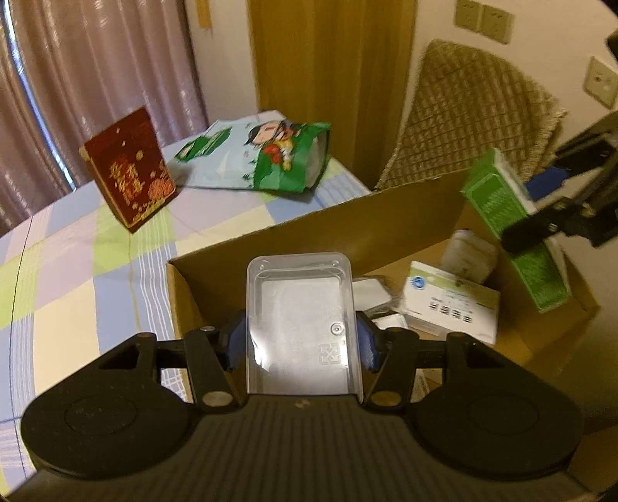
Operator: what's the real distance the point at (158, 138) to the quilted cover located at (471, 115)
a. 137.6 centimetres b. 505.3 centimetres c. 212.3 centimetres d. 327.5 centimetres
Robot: a
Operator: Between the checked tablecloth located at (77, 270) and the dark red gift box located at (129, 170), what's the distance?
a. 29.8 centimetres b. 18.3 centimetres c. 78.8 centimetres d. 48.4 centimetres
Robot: b
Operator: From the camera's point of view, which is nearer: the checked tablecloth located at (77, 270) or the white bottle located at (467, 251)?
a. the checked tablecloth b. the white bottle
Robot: b
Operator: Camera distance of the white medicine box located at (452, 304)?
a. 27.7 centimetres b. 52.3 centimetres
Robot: a
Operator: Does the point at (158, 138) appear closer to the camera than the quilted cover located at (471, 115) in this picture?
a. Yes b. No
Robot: b
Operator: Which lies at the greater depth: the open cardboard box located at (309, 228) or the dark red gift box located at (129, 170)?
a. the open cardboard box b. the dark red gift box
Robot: b
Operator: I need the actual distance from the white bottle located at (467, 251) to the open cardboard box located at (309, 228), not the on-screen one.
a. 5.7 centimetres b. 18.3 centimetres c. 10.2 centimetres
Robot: b
